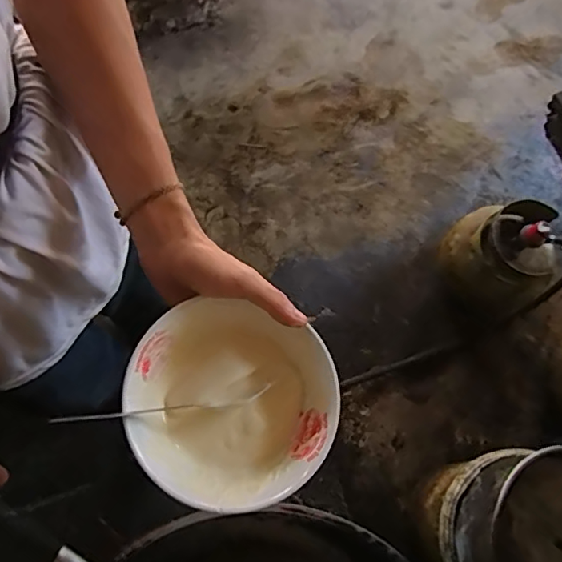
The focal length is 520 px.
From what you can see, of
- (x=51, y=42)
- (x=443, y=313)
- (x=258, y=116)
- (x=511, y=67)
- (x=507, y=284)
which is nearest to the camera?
(x=51, y=42)

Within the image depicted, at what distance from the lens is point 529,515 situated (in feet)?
3.397

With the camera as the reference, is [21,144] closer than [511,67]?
Yes

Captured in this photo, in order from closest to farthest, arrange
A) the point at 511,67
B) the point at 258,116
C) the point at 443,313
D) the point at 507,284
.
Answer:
the point at 507,284
the point at 443,313
the point at 258,116
the point at 511,67

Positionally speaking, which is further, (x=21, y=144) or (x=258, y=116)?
(x=258, y=116)

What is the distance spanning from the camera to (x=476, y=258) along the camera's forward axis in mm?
1369

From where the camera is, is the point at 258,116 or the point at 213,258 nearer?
the point at 213,258

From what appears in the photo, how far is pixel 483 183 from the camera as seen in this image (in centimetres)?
171.0

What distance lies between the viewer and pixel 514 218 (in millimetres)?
1384

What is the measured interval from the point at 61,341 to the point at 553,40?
208.3 cm

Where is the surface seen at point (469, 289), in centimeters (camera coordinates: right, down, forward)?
(53.1, 2.4, 149.8)

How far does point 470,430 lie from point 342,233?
685 mm

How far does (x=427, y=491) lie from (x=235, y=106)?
1283 mm

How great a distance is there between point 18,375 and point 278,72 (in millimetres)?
1467

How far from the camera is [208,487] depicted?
14.66 inches

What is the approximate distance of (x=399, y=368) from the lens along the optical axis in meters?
1.496

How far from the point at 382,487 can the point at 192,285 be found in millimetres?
1216

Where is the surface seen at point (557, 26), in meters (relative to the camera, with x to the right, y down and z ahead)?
(1.025, -0.944, 1.981)

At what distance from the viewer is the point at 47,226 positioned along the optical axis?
1.311ft

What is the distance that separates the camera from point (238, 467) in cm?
40.3

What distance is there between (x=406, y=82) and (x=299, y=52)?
0.384m

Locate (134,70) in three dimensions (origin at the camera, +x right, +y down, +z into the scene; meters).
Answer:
(-0.109, -0.156, 0.384)

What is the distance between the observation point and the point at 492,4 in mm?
1902
